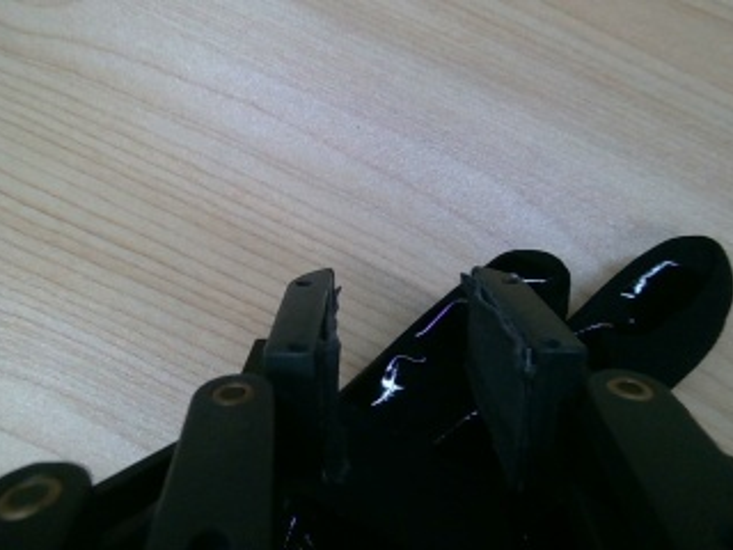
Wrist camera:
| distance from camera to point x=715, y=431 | 0.121m |
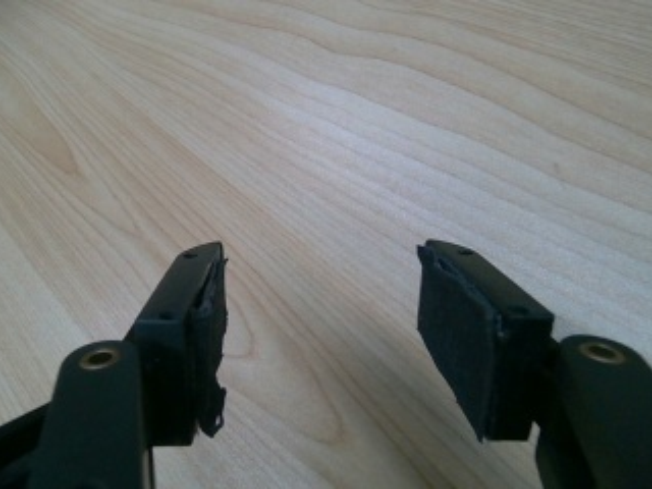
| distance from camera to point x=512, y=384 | 0.072m |
